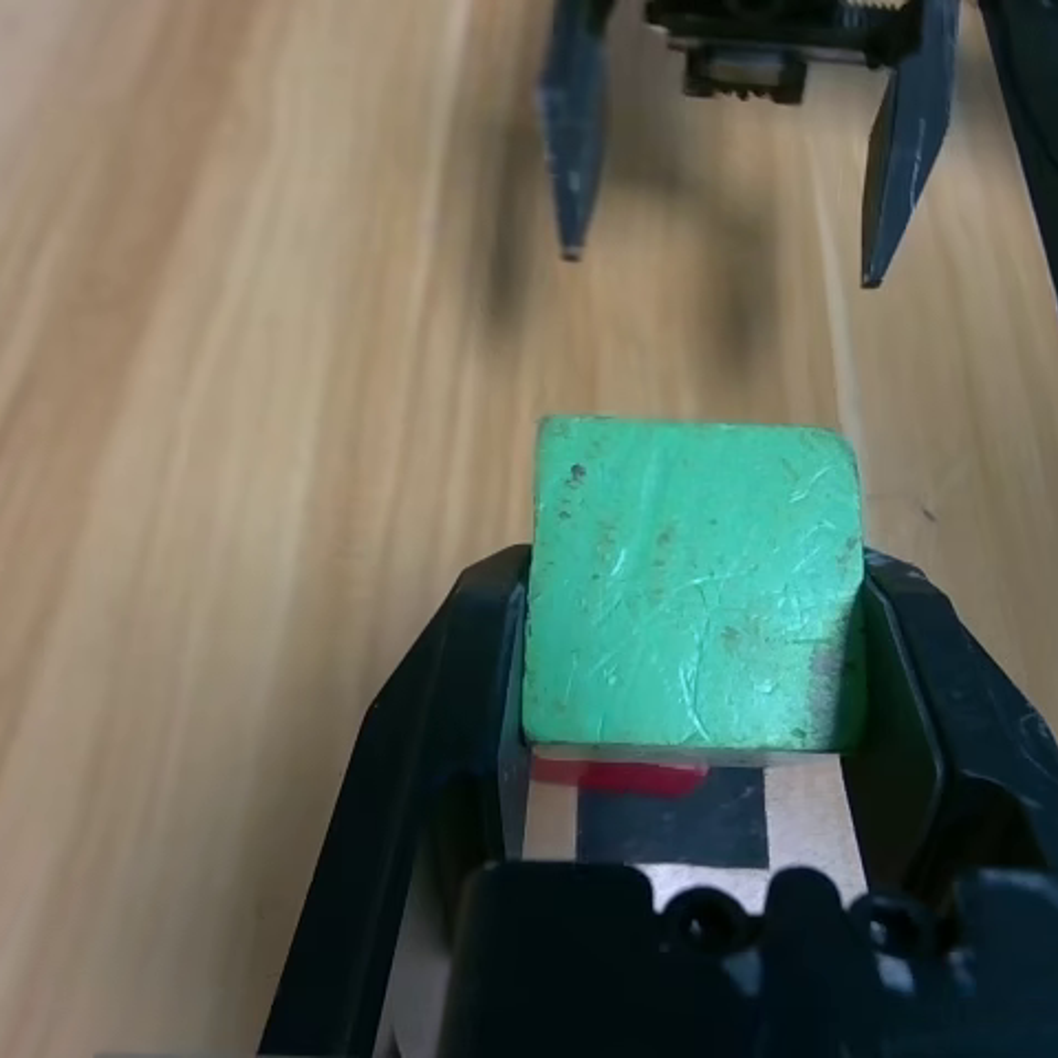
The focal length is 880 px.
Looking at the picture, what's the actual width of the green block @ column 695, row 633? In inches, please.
1.6in.

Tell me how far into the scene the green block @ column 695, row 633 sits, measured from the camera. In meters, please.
0.108m.

